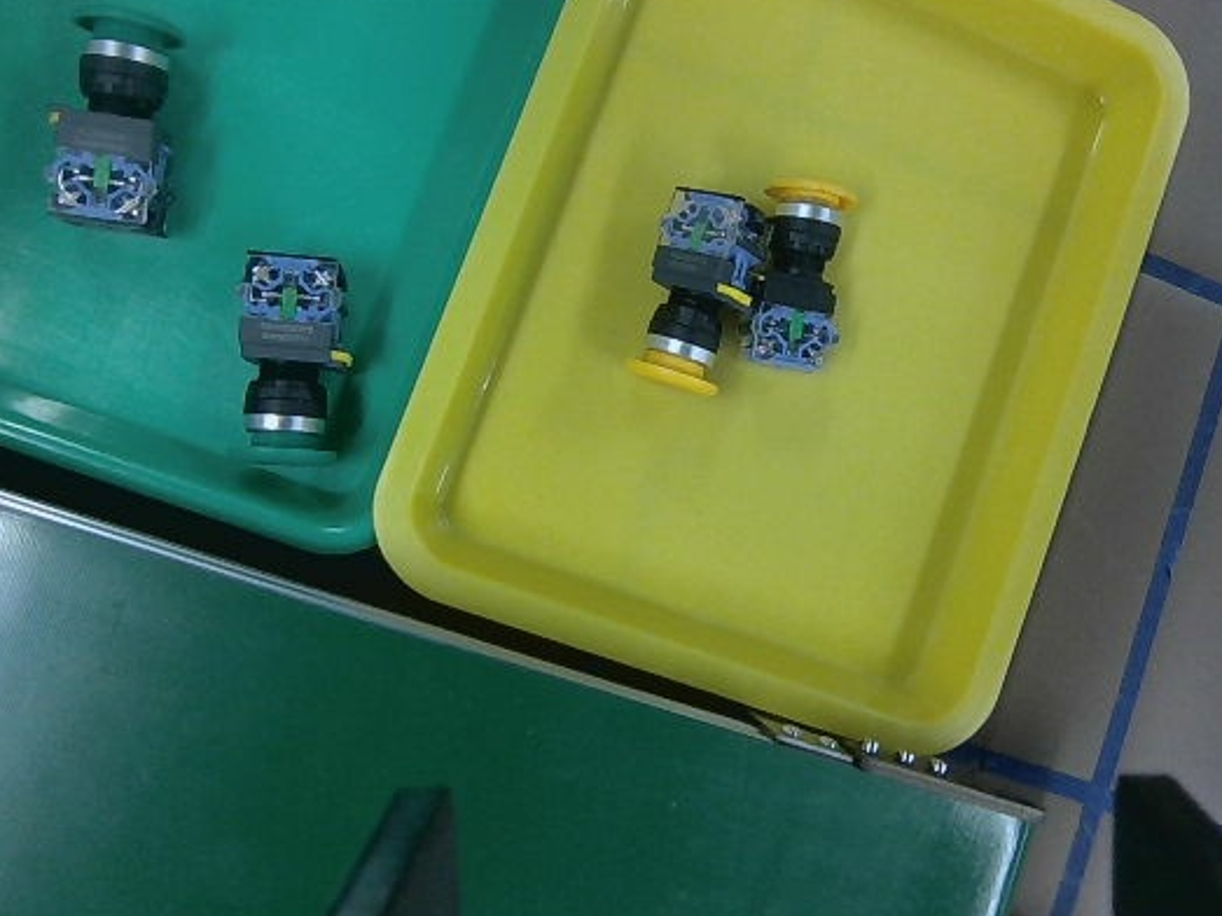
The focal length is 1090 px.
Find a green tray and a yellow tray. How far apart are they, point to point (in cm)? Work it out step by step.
Green tray: pixel (360, 3), depth ≈ 43.2 cm
Yellow tray: pixel (814, 547), depth ≈ 46.0 cm
Offset in the image plane ≈ 28.6 cm
Depth offset = 46.0 - 43.2 = 2.8 cm
Straight-line distance = sqrt(offset in the image plane^2 + depth offset^2) = sqrt(28.6^2 + 2.8^2) = 28.7 cm
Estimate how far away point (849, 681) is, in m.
0.45
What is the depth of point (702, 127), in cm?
45.7
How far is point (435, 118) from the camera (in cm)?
43.6
